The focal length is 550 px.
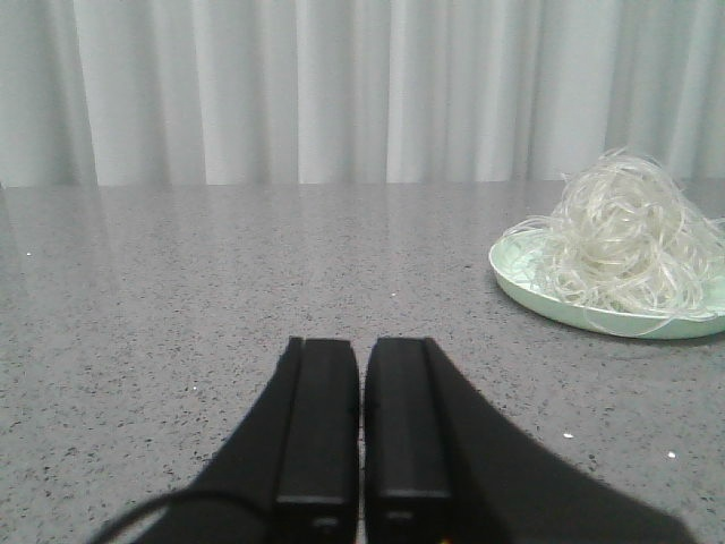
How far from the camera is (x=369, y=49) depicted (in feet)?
2.46

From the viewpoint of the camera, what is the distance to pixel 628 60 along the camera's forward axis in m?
0.76

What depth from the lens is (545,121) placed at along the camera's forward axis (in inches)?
31.27

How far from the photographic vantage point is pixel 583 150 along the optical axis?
0.79m

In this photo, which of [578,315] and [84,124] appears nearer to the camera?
[578,315]

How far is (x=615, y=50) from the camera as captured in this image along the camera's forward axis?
74.4 centimetres

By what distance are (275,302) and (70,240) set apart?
0.896 ft

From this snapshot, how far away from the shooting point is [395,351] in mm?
111

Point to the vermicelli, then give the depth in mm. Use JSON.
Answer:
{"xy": [629, 244], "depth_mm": 359}

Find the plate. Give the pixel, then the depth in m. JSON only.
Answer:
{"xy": [544, 296], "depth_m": 0.360}

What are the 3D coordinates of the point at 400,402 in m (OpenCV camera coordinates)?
(0.006, 0.026, 0.094)

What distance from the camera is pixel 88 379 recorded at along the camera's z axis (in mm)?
316

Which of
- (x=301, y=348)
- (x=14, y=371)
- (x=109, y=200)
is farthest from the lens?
(x=109, y=200)

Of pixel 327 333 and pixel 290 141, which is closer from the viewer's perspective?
pixel 327 333

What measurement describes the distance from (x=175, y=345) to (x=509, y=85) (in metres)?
0.59

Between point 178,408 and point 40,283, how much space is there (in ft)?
0.78

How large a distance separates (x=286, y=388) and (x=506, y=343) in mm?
273

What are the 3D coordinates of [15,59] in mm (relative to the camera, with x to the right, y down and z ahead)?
(-461, -248, 741)

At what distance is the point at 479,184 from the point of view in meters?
0.78
